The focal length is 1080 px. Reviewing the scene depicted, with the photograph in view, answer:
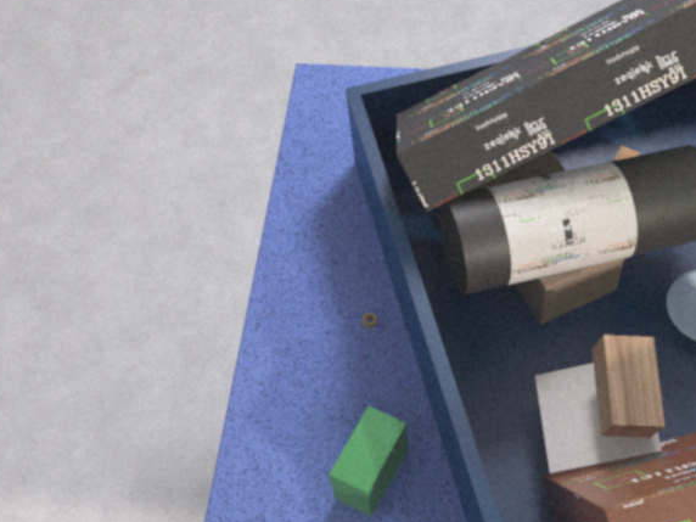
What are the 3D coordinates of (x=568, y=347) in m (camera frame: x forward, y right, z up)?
(1.018, 0.210, -0.082)

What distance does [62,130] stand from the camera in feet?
6.865

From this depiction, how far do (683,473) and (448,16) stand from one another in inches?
60.65

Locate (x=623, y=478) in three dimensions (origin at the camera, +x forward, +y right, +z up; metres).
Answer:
(0.819, 0.212, -0.167)

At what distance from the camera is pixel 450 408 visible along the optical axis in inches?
34.20

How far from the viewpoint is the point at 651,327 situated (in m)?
1.022

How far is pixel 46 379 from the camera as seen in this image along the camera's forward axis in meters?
1.805

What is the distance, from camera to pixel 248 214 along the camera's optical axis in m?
1.950

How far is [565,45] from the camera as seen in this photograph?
969 millimetres

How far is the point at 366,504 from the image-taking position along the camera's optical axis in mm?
926

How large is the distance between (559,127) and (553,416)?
0.820 ft

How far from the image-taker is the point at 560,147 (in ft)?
3.762

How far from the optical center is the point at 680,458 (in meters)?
0.840

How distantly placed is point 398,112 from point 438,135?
193 millimetres

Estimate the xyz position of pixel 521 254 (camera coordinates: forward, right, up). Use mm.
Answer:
(914, 148, 5)
